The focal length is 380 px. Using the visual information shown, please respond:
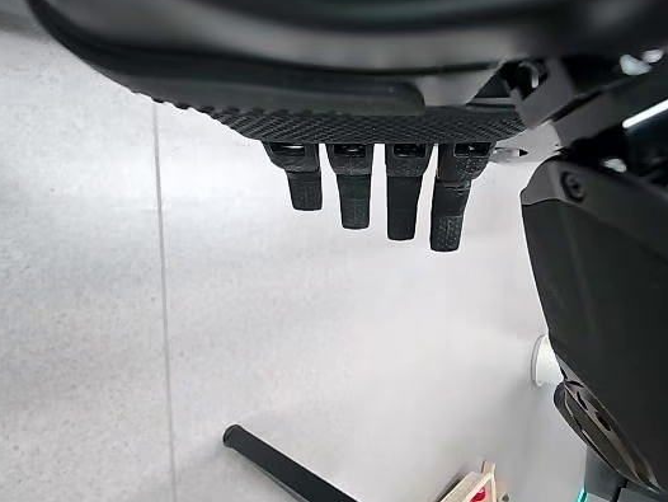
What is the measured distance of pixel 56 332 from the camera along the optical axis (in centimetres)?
44.6

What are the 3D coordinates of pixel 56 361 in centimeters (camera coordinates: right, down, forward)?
(-29.9, 12.0, 44.7)

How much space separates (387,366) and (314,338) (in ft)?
0.87

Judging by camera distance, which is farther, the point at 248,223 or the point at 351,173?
the point at 248,223

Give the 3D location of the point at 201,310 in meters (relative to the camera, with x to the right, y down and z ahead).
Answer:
(-0.185, 0.084, 0.563)

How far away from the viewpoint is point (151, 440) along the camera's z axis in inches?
20.51

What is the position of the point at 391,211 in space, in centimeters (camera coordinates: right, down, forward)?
(2.5, -1.7, 16.6)

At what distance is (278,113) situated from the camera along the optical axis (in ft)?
0.25

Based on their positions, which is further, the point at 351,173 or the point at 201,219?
the point at 201,219

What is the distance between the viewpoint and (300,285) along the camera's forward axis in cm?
69.8

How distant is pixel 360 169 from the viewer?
15.0cm

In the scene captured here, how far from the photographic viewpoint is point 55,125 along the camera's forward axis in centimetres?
43.5

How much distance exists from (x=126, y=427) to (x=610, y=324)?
0.57 metres

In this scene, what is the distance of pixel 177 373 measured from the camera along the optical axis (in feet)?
1.77

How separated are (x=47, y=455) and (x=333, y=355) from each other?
1.473ft

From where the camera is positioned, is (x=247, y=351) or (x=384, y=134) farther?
(x=247, y=351)

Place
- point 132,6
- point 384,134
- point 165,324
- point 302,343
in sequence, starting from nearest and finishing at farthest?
point 132,6, point 384,134, point 165,324, point 302,343

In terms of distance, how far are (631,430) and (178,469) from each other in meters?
0.61

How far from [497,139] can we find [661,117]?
1.83 inches

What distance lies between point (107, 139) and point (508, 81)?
1.661 ft

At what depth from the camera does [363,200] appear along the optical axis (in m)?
0.17

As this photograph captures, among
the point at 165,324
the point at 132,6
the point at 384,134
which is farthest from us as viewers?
the point at 165,324

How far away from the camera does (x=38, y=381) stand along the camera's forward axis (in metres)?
0.43
